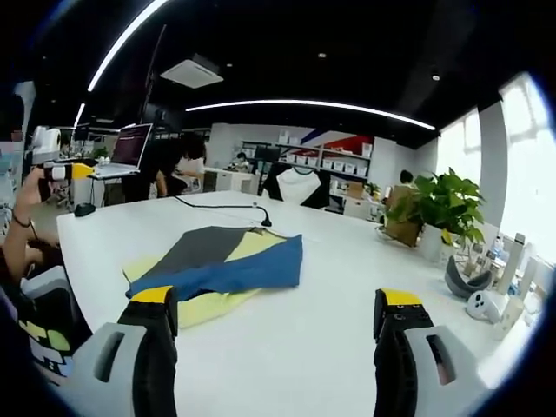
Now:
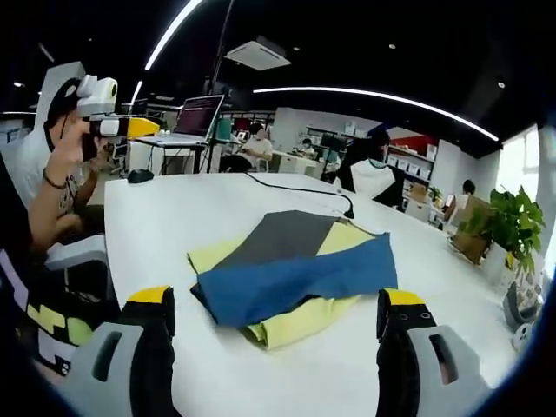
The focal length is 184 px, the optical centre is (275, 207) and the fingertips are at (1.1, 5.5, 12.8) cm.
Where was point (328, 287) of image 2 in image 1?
[225, 284]
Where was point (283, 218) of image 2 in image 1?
[200, 234]
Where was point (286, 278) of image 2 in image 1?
[194, 280]
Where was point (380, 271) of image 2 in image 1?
[284, 268]
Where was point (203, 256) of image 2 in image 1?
[134, 270]
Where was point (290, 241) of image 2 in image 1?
[202, 252]
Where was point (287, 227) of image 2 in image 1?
[203, 241]
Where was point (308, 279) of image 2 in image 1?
[209, 279]
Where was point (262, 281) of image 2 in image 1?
[176, 284]
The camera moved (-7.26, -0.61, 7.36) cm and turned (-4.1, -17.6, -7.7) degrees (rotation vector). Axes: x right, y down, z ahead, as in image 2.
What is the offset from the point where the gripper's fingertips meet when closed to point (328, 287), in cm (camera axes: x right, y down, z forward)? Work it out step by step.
Same point in image 1: (225, 284)
Lens distortion: too large to triangulate
Estimated depth ≈ 19.6 cm
Right of the camera ≈ 6.3 cm
Down from the camera ≈ 9.4 cm
Offset = (right, down, depth) - fingertips = (6.3, 9.4, 19.6) - (1.1, 5.5, 12.8) = (5.2, 3.9, 6.8) cm
Would the fingertips close on that exact spot? no
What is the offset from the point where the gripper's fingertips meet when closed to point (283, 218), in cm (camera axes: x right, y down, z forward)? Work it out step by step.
Same point in image 1: (200, 234)
Lens distortion: too large to triangulate
Estimated depth ≈ 39.2 cm
Right of the camera = (x - centre x) × depth / focal length = (283 - 275) × 39.2 / 184 = 1.7 cm
Down from the camera = (y - centre y) × depth / focal length = (218 - 207) × 39.2 / 184 = 2.3 cm
Offset = (right, down, depth) - fingertips = (1.7, 2.3, 39.2) - (1.1, 5.5, 12.8) = (0.6, -3.2, 26.4) cm
Would the fingertips close on that exact spot? no
